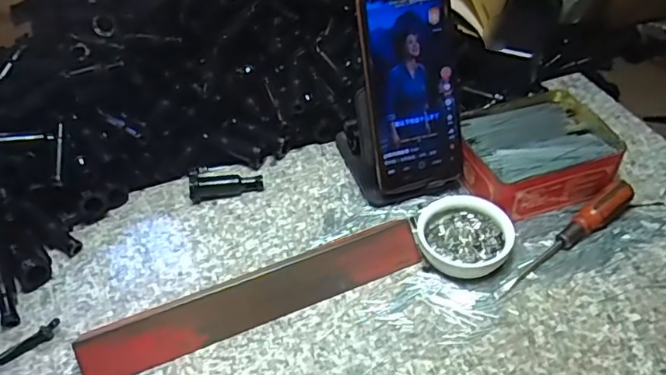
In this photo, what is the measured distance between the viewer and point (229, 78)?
564 millimetres

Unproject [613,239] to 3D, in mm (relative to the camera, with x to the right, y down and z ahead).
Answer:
(230, 42, 458)

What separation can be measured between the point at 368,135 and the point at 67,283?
0.28m

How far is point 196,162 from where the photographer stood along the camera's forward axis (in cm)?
56.2

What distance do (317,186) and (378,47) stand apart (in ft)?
0.48

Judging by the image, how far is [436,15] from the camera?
0.45 meters

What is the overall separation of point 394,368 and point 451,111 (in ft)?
0.72

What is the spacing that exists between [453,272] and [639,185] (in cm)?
21.2

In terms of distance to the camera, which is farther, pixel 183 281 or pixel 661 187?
pixel 661 187

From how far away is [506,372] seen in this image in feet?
1.25

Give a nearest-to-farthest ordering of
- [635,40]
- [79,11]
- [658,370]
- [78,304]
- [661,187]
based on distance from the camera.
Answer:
[658,370] → [78,304] → [661,187] → [79,11] → [635,40]

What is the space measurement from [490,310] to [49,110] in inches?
16.62

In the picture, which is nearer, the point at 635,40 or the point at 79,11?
the point at 79,11

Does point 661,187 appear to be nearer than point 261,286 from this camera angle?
No

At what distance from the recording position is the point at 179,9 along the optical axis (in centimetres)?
57.5

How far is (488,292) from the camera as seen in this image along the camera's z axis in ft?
1.40

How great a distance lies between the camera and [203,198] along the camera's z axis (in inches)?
20.36

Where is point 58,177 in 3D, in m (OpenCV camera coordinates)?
(-0.244, -0.009, 0.497)

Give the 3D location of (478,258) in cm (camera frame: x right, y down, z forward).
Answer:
(11.3, 5.5, 43.4)

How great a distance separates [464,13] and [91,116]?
395 mm

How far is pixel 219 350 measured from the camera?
1.332 ft

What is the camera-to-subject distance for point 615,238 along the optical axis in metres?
0.46

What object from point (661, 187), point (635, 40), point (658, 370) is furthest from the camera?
point (635, 40)
